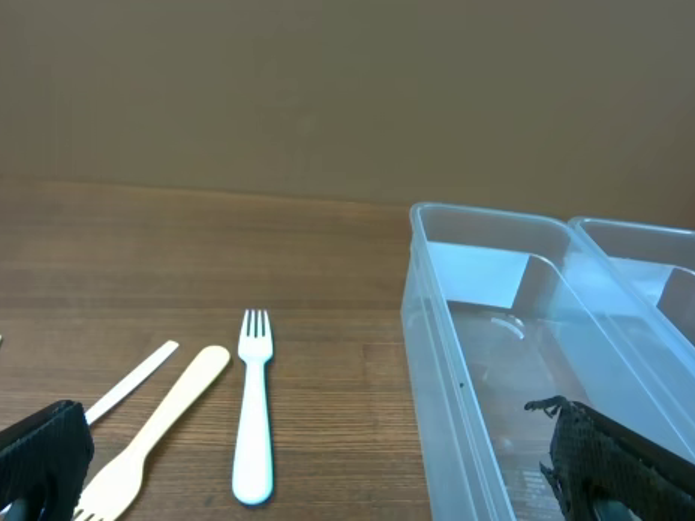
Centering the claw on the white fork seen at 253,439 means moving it 4.2 cm left and 15.7 cm down.
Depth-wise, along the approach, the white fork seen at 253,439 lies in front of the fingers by 14.2 cm.
